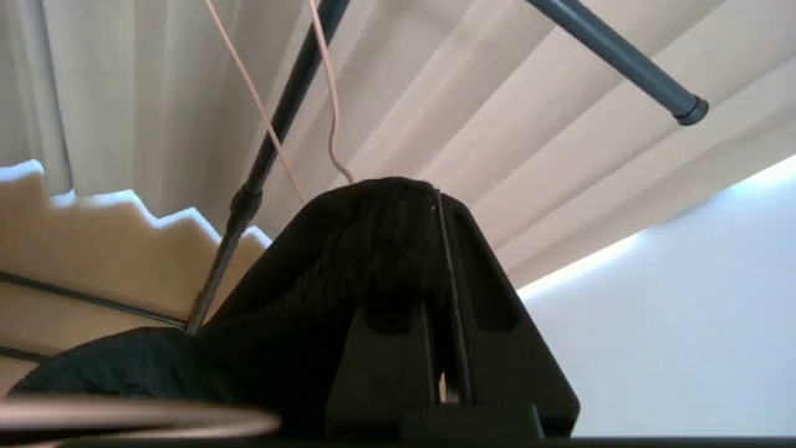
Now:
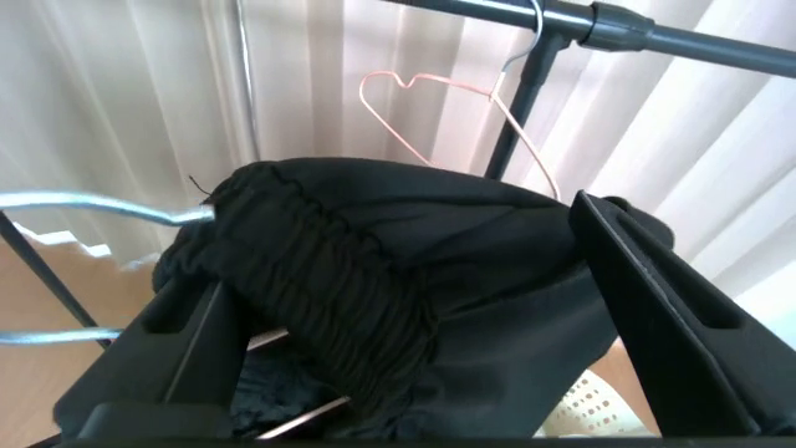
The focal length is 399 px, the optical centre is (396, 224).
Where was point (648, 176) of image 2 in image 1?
[499, 150]
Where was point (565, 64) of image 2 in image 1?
[449, 0]
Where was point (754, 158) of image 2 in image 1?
[585, 160]
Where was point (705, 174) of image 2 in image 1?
[545, 163]
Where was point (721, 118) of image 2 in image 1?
[571, 113]
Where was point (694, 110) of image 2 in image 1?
[552, 96]
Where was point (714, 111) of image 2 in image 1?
[567, 103]
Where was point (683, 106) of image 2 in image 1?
[544, 89]
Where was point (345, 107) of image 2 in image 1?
out of view
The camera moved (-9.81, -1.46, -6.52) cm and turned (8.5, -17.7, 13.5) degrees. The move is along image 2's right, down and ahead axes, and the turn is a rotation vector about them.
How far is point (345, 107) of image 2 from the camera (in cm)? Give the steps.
Match in image 1: out of view, so can't triangulate
Depth ≈ 84.3 cm
